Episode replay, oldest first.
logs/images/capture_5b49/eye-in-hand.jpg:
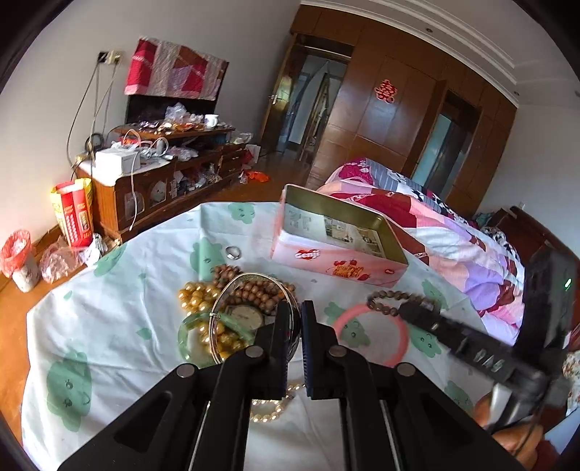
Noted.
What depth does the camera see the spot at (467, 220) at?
About 2.54 m.
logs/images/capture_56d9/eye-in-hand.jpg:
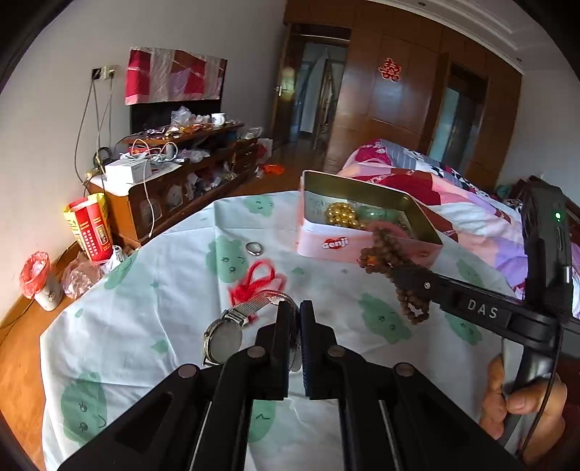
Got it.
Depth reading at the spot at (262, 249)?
About 0.26 m.
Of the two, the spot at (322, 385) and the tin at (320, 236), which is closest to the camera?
The spot at (322, 385).
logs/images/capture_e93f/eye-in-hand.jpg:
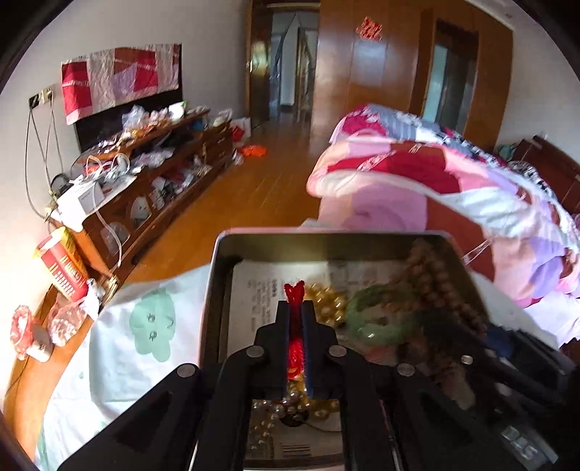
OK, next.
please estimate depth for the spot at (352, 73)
About 1.93 m.
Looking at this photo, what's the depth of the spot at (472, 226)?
About 0.34 m.
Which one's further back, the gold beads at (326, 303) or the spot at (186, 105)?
The spot at (186, 105).
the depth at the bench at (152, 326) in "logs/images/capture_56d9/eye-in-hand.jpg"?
About 0.15 m.
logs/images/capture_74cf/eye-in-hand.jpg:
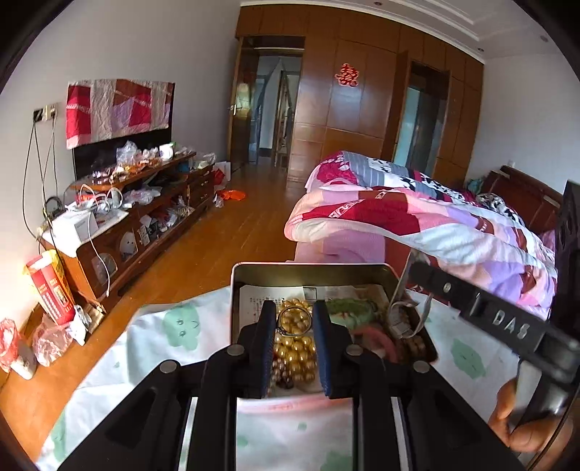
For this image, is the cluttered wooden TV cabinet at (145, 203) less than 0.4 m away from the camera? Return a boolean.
False
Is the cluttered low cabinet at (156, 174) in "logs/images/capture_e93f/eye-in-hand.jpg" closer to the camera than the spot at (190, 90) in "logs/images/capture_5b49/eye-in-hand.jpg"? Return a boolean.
True
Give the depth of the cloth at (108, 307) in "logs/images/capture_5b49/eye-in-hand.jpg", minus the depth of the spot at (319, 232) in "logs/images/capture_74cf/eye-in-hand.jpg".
-0.46 m.
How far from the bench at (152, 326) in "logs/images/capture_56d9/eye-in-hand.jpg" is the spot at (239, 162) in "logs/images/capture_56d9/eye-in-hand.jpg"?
About 1.76 m.
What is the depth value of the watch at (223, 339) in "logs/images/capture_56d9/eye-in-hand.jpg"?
About 0.13 m.
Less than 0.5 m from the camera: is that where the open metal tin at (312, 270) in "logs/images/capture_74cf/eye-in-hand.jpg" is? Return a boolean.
True
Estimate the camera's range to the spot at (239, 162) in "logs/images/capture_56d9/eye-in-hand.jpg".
About 1.69 m.
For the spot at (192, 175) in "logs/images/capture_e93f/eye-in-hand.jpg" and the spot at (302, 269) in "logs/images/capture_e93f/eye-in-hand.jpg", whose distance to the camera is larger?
The spot at (192, 175) in "logs/images/capture_e93f/eye-in-hand.jpg".
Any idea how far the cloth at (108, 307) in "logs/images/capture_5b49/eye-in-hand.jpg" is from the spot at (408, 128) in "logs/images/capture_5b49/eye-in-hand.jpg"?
About 3.25 m.
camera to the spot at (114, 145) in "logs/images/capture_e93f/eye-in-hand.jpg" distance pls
About 0.72 m.
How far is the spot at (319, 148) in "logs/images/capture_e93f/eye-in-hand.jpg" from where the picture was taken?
About 2.28 m.
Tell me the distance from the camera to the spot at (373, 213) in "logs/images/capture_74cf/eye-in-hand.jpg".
About 0.71 m.
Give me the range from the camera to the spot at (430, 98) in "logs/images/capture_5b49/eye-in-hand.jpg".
About 2.03 m.
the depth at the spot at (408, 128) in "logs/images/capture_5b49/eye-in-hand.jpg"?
About 2.35 m.
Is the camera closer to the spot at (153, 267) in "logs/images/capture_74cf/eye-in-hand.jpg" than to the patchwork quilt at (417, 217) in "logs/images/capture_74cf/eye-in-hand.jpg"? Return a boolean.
False
